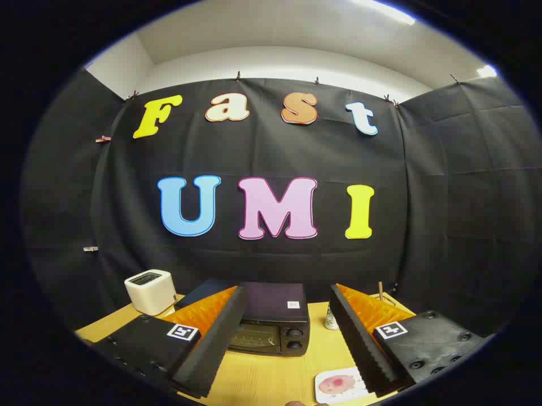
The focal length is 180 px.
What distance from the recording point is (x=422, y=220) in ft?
2.560

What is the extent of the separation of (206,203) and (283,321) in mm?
664

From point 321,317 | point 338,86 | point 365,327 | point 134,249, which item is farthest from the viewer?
point 338,86

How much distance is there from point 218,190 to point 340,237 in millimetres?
636

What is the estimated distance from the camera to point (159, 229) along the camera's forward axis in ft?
2.601

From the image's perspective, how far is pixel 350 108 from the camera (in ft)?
3.029

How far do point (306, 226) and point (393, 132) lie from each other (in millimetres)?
922

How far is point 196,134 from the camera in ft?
2.774

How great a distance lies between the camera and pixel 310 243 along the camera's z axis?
0.832 metres

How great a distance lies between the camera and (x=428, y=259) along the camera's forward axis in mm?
692

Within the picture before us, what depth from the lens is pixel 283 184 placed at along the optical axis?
0.852 metres

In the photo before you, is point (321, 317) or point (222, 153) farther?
point (222, 153)

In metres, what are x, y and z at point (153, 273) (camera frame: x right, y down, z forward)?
(-0.502, 0.323, 0.605)

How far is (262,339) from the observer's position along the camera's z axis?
12.23 inches

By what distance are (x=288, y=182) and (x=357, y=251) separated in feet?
1.751

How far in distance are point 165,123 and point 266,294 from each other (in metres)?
1.075

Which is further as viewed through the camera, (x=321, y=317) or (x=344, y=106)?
(x=344, y=106)

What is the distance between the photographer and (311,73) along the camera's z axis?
3.129 ft

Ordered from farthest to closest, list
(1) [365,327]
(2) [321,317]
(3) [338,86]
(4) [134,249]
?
(3) [338,86]
(4) [134,249]
(2) [321,317]
(1) [365,327]

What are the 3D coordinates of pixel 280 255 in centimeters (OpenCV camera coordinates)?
(4.2, 27.8, 81.9)

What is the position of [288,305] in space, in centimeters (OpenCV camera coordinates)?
(3.6, 28.0, 37.7)

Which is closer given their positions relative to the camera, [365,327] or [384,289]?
[365,327]

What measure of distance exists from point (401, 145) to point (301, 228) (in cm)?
90.3
